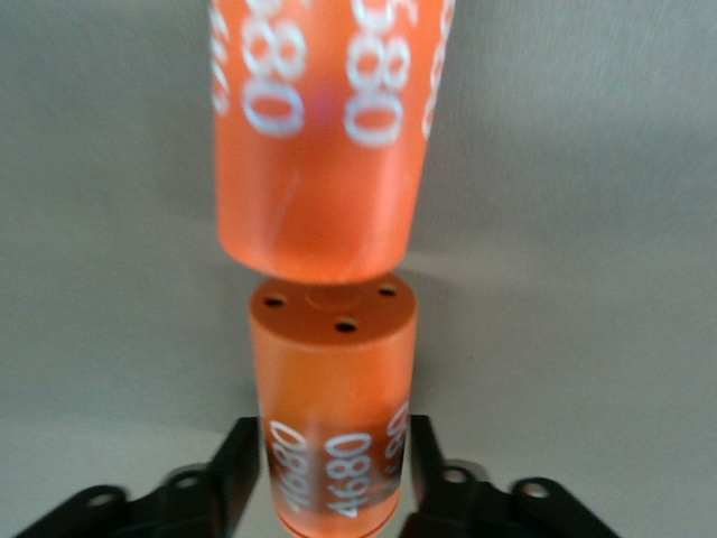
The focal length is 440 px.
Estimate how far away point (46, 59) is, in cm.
10.7
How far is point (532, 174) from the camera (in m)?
0.123
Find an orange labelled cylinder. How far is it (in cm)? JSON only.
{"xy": [333, 370], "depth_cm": 10.4}
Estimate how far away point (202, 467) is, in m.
0.124
